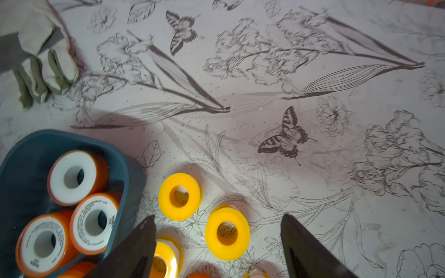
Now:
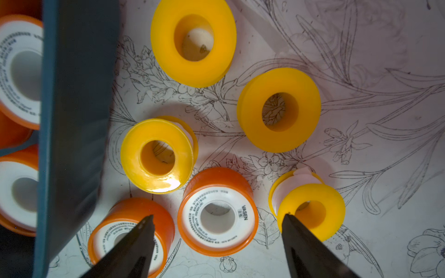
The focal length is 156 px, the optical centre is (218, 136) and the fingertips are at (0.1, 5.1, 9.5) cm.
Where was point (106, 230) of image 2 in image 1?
out of view
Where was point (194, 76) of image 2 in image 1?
[179, 215]
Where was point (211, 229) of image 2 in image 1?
out of view
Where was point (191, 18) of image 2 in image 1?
[178, 185]
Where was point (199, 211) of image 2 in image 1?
out of view
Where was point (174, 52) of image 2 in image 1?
[169, 203]
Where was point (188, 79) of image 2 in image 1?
[176, 217]
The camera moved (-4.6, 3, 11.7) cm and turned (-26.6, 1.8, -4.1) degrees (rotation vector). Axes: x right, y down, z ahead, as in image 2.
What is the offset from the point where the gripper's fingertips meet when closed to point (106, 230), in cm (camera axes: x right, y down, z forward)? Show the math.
Match in image 1: out of view, so can't triangulate
Depth by eye ~ 13.3 cm
Right of the camera ~ -9.5 cm
Down from the camera ~ 7.4 cm
Offset = (right, down, depth) - fingertips = (-9.5, 7.4, 13.3) - (0.1, 5.1, 9.5) = (-9.6, 2.3, 3.8) cm
Would the fingertips close on that exact spot? no
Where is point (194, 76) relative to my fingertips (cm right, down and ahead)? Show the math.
Match in image 1: (179, 215)
Lens distortion: small, but non-square pixels can throw off triangulation
Depth by eye ~ 11.0 cm
Right of the camera ~ -1.7 cm
Down from the camera ~ -3.9 cm
Offset = (right, down, depth) - fingertips = (-1.7, -3.9, 11.0) - (0.1, 5.1, 9.5) = (-1.8, -9.0, 1.5) cm
Would the fingertips close on that exact spot? no
